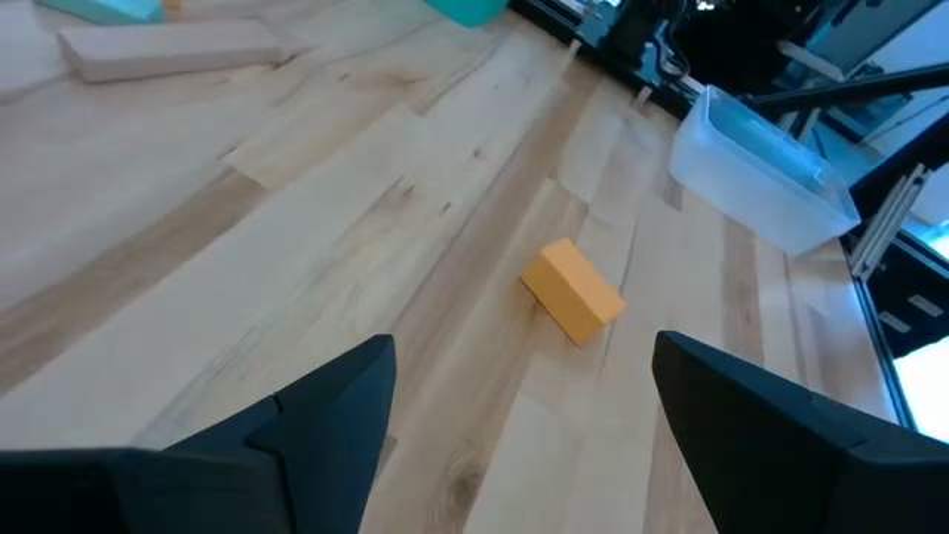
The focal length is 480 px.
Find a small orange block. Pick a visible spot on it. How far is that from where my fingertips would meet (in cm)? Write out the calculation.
Where the fingertips would meet: pixel (523, 356), depth: about 11.0 cm
Small orange block: pixel (582, 301), depth: about 28.9 cm
Forward = object depth - fingertip depth = 28.9 - 11.0 = 17.9 cm
Right of the fingertips: about 5.2 cm
Down from the fingertips: about -0.1 cm
Straight-line distance = sqrt(forward^2 + right^2 + down^2) = sqrt(17.9^2 + 5.2^2 + (-0.1)^2) = 18.6 cm
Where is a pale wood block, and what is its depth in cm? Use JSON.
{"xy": [126, 52], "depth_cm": 27.7}
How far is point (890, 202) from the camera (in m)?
0.564
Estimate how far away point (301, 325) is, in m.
0.234
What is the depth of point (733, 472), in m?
0.078
